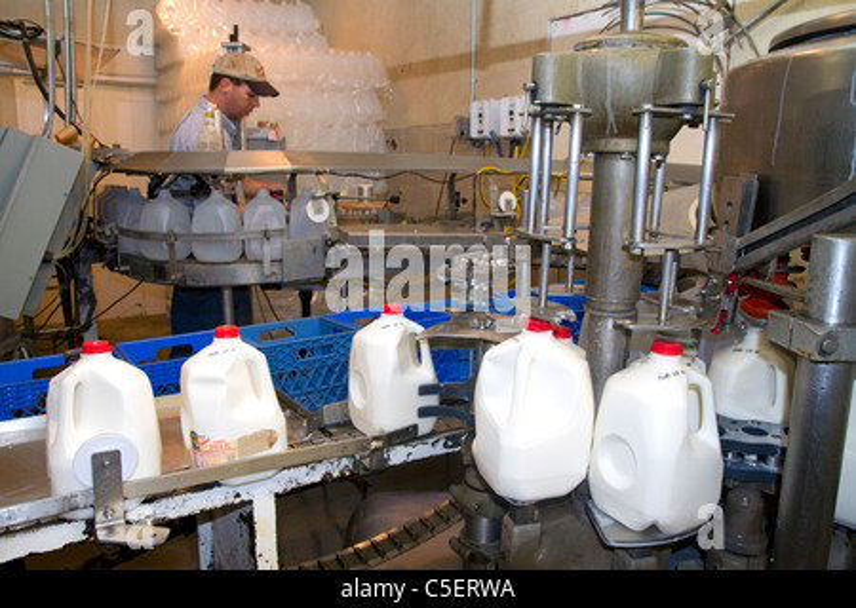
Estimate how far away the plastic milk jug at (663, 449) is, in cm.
86.2
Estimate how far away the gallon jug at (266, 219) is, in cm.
239.8
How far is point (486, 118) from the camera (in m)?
3.891
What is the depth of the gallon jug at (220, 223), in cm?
237.1
